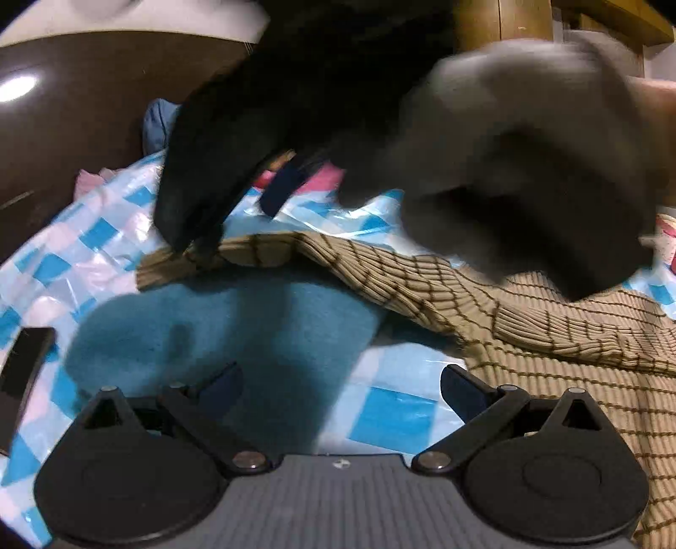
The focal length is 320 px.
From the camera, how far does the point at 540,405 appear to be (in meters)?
0.082

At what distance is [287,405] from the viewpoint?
17.6 cm

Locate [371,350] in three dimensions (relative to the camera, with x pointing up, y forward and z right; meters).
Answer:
(-0.052, 0.284, 0.028)

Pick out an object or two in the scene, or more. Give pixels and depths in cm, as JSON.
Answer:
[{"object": "blue-and-white checked plastic sheet", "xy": [392, 417], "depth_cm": 22.1}, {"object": "teal cloth", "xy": [253, 330], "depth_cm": 20.2}]

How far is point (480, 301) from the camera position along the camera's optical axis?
318 mm

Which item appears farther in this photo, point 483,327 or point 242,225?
point 242,225

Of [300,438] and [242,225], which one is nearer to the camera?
[300,438]

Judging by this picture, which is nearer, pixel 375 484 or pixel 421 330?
pixel 375 484

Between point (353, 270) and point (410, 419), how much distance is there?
0.403 ft

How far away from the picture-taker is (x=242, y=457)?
6.1 cm

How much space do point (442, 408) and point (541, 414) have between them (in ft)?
0.514

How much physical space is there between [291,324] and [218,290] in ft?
0.253

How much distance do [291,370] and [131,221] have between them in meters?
0.436

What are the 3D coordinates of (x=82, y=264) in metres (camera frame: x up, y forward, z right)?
(0.042, 0.350, -0.382)

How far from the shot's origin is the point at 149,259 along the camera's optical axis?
247 mm

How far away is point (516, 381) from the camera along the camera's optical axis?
23.3 centimetres

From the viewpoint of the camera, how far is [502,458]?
55 mm

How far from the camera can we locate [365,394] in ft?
0.797
